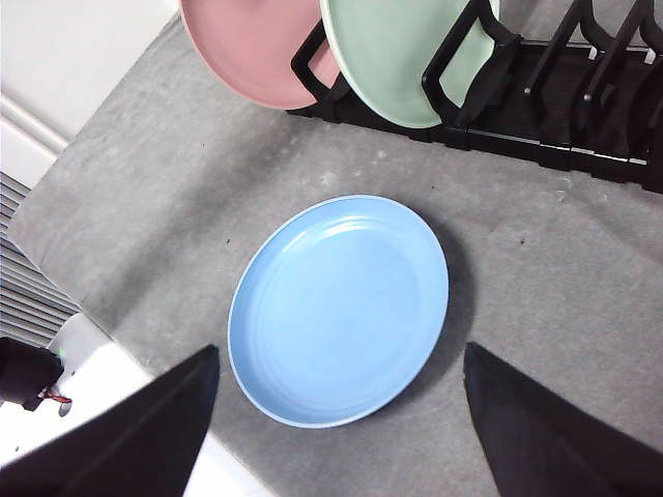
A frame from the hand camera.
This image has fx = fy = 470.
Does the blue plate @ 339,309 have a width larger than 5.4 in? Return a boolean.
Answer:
True
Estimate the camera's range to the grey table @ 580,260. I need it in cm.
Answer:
33.0 cm
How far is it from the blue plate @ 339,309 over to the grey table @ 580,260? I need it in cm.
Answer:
18.6 cm
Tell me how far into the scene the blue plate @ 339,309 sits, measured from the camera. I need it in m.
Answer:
0.393 m
